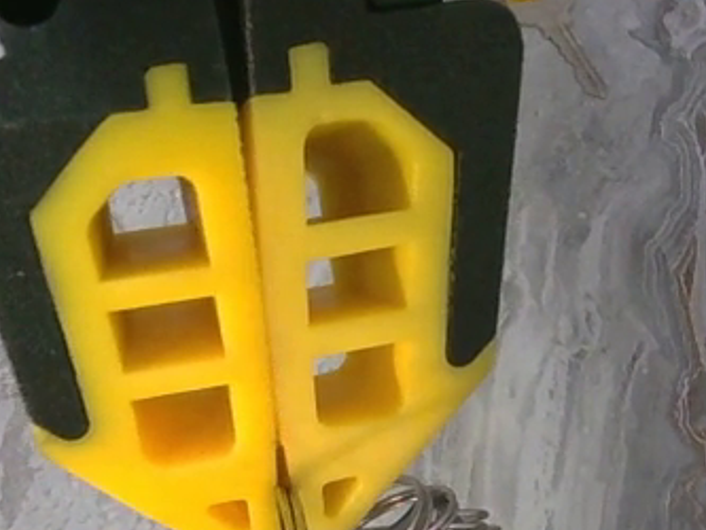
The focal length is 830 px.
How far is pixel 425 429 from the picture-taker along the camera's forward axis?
0.318ft

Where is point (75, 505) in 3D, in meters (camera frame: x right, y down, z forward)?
(-0.075, 0.065, 0.216)

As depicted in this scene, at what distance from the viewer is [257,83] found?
0.242 ft

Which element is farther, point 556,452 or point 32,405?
point 556,452

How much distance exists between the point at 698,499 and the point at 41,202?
0.769 ft

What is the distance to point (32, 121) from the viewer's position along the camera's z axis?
70 millimetres

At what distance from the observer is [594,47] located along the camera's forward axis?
0.967ft

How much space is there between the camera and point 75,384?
0.081 m

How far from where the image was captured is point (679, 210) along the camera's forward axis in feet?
0.921

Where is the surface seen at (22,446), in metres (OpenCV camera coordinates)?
(-0.091, 0.050, 0.219)

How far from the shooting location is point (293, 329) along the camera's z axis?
0.085 meters

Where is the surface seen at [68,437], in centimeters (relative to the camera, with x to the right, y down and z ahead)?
(-3.0, 1.8, 8.4)

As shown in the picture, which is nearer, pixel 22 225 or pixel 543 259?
pixel 22 225

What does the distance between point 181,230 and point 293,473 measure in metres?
0.031

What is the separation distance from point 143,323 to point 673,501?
0.694 ft

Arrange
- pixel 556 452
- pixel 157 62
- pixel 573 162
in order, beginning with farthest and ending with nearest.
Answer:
1. pixel 573 162
2. pixel 556 452
3. pixel 157 62

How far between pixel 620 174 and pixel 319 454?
215 mm

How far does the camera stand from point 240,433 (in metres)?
0.089

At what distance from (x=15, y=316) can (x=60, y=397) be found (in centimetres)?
1.0

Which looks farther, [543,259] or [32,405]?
[543,259]

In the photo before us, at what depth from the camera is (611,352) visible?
260 millimetres

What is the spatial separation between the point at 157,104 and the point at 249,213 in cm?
1.3

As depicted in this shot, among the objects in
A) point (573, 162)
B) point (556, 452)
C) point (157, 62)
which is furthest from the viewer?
point (573, 162)
